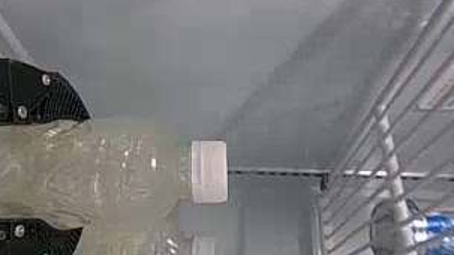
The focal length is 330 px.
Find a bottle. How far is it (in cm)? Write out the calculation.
Location: (72, 174)
Edge pixels: (70, 122), (76, 225)
Span in pixels = sqrt((76 - 70)**2 + (225 - 122)**2) = 103 px
Physical span ~ 4.8 cm
Depth = focal length * physical span / span in pixels = 330 * 4.8 / 103 = 15.4 cm
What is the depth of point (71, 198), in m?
0.142
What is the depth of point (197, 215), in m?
0.434
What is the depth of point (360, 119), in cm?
30.1
